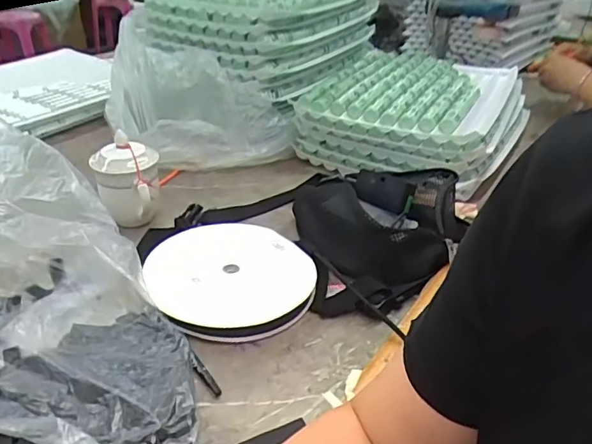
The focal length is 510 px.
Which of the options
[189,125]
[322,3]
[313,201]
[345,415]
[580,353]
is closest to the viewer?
[580,353]

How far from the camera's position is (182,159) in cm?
84.6

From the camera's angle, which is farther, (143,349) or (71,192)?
(71,192)

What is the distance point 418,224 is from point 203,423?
351mm

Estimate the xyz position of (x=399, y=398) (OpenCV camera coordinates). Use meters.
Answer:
(0.068, 0.116, 0.337)

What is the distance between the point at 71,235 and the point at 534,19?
152.1 centimetres

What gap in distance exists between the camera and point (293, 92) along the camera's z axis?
0.942 metres

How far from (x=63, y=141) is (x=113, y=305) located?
575 mm

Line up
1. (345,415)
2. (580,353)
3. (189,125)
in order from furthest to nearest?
(189,125) → (345,415) → (580,353)

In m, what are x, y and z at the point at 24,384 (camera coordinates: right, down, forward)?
(-0.236, 0.141, 0.445)

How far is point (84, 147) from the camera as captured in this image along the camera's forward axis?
1.016m

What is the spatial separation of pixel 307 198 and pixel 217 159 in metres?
0.219

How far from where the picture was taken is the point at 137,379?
455 millimetres

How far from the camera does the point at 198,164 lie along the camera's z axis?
86.0cm

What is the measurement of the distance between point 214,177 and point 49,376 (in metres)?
0.475

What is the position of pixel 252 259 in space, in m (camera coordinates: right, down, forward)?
(-0.052, 0.044, 0.607)

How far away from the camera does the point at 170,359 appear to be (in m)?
0.484

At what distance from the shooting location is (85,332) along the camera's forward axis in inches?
20.12

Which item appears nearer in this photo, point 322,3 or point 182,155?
point 182,155

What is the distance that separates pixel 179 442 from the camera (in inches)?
16.31

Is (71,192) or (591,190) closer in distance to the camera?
(591,190)

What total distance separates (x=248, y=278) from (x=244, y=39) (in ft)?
1.510

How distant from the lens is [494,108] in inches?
35.01
